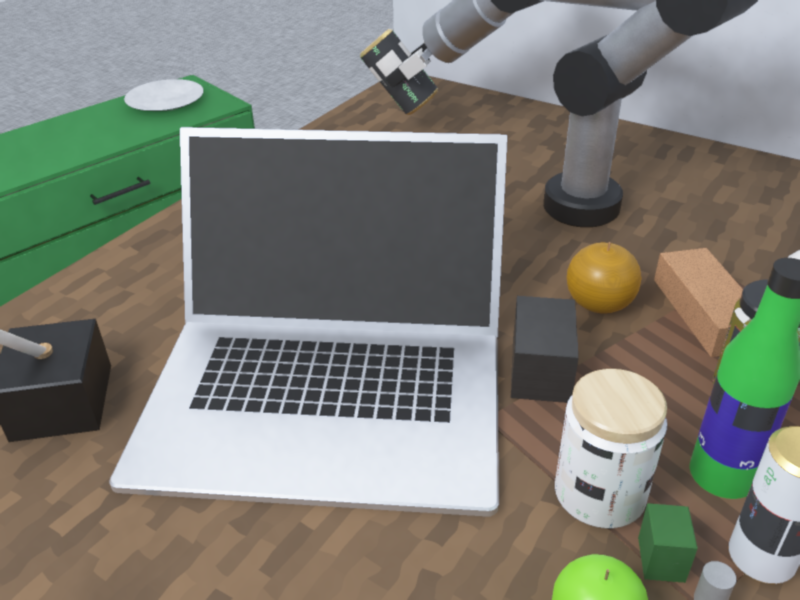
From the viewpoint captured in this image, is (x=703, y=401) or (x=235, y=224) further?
(x=235, y=224)

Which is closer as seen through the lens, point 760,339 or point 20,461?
point 760,339

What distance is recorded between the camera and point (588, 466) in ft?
2.098

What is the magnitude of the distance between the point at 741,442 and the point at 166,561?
496mm

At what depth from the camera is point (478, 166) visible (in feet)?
2.757

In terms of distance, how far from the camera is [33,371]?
754 millimetres

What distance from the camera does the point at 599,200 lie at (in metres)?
1.055

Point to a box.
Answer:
(544, 349)

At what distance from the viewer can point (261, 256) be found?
2.887 ft

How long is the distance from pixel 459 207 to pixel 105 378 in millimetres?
418

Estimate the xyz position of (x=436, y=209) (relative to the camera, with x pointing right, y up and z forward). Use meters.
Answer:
(0.040, 0.098, 0.853)

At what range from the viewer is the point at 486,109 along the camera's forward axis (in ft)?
4.519

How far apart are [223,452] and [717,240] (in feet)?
2.270

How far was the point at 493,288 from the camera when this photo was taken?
2.832 ft

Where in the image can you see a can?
(771, 514)

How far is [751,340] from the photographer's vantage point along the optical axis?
0.620 metres

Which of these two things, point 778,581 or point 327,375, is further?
point 327,375

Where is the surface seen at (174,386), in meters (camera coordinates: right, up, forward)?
(-0.235, -0.090, 0.818)

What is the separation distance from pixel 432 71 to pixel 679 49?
46.5cm
